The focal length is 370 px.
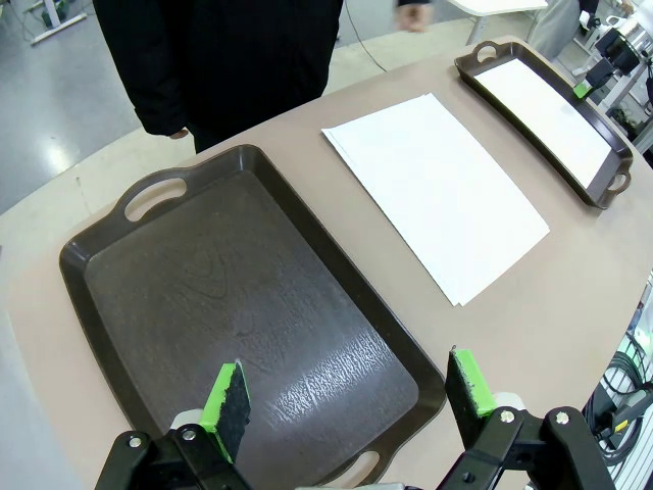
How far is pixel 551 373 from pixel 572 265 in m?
0.175

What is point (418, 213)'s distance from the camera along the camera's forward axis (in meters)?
0.471

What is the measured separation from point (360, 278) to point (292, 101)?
1.515ft

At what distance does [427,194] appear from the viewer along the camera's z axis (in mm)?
486

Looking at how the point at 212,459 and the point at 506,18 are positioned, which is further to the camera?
the point at 506,18

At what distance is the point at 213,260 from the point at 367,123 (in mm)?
301

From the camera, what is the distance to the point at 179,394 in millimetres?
341

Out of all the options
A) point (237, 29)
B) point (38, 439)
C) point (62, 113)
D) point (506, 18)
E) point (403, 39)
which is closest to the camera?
point (237, 29)

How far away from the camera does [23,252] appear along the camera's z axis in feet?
3.974

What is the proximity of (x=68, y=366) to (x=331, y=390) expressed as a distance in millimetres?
300

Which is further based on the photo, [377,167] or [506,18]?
[506,18]

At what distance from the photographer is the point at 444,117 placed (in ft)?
1.822

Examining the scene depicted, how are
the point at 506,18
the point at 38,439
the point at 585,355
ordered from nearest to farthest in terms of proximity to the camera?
the point at 585,355 < the point at 38,439 < the point at 506,18

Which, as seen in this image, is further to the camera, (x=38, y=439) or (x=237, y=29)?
(x=38, y=439)

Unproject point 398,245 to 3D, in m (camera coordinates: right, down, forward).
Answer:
(0.089, -0.006, 0.447)

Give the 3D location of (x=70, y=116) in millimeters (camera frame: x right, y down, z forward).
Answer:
(-1371, -716, 1563)

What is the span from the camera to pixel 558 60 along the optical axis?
6.776 feet

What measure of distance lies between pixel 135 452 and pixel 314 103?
1.735ft

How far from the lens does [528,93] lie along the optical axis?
0.631m

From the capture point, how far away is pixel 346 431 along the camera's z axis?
348 mm

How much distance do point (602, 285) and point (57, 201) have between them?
74.13 inches

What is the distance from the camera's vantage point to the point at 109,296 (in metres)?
0.370

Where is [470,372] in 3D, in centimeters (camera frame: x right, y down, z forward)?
(5.0, 4.2, 11.6)
